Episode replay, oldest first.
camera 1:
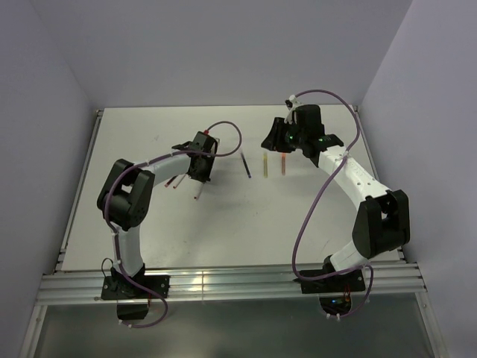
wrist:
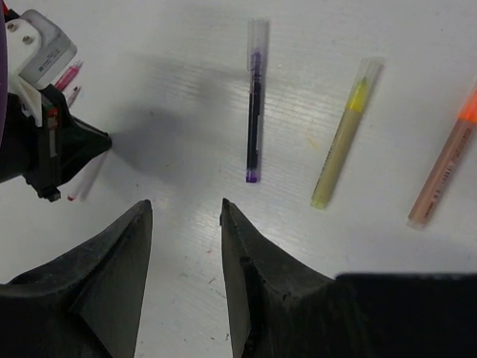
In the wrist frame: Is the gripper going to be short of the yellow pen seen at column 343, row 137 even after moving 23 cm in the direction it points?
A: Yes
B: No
B: No
